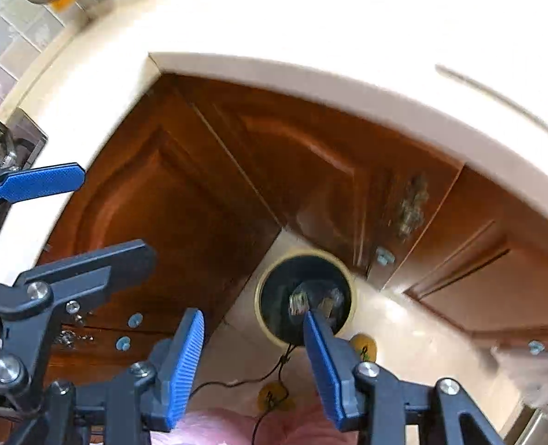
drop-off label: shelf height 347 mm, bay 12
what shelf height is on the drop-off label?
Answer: 347 mm
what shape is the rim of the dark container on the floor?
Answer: Its rim is round.
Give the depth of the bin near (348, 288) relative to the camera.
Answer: 629mm
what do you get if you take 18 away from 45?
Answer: 45 minus 18 is 27.
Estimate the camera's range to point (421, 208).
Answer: 249mm
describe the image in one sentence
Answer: A gripper with blue-tipped fingers looks down past a pale countertop and brown wooden cabinets at a dark open bin on a tiled floor.
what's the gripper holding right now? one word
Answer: Nothing
